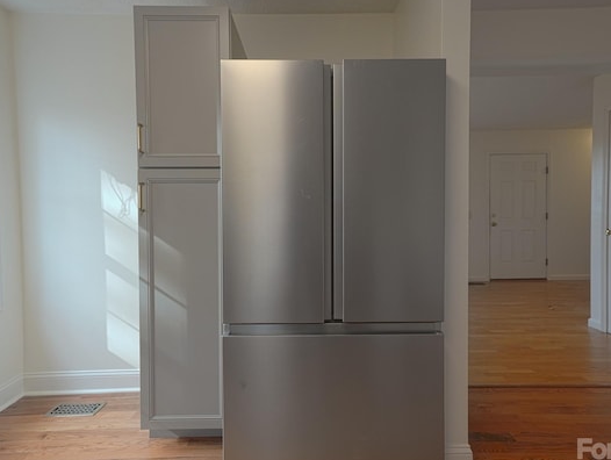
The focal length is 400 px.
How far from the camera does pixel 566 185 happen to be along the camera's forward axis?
19.6ft

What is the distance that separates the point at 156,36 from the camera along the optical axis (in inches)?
73.0

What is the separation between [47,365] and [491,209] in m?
5.80

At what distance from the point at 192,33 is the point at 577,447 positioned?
8.54 ft

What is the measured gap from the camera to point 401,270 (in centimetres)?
154

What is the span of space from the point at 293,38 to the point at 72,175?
1.57 m

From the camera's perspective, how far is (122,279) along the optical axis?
250cm

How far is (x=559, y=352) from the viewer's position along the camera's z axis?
3009mm

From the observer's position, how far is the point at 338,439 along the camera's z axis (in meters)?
1.56

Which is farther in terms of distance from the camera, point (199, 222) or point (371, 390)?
point (199, 222)

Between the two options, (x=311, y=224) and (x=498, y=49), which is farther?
(x=498, y=49)

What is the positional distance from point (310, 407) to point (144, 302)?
905 mm

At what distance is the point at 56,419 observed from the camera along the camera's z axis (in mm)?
2228

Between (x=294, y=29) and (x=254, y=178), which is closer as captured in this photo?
(x=254, y=178)

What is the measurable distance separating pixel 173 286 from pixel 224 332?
0.44 meters

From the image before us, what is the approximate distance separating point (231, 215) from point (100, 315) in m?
1.48

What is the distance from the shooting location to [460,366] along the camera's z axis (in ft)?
5.32

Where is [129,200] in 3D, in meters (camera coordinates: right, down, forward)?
(-1.06, -0.18, 2.48)

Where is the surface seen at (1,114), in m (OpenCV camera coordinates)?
(-1.73, -0.66, 2.37)

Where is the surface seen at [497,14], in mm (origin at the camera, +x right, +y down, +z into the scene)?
(1165, -1304, 2364)

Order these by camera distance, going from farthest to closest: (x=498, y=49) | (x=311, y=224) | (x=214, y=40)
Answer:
1. (x=498, y=49)
2. (x=214, y=40)
3. (x=311, y=224)

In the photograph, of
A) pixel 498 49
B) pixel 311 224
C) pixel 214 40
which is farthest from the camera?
pixel 498 49

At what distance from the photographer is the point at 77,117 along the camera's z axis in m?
2.47
